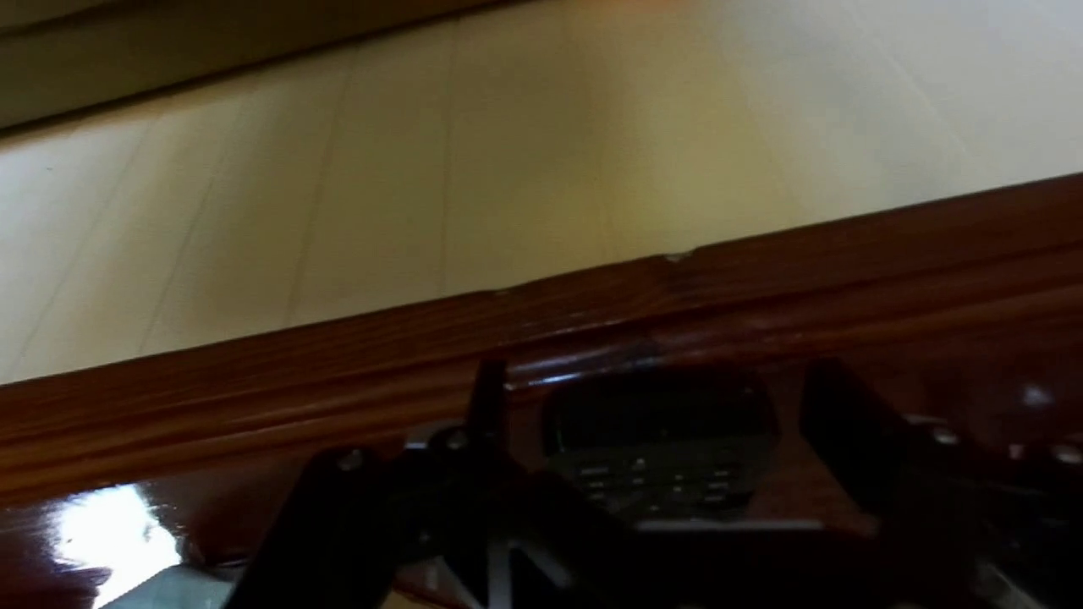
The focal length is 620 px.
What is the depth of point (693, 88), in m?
0.370
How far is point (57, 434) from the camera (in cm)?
18.8
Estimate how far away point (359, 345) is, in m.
0.180
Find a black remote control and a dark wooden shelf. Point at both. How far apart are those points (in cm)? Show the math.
Black remote control: at (668, 460), depth ≈ 16.3 cm
Dark wooden shelf: at (254, 407), depth ≈ 17.9 cm
Offset in the image plane ≈ 11.7 cm
Depth offset = 17.9 − 16.3 = 1.6 cm
Total distance = √(offset in the image plane² + depth offset²) = √(11.7² + 1.6²) = 11.8 cm
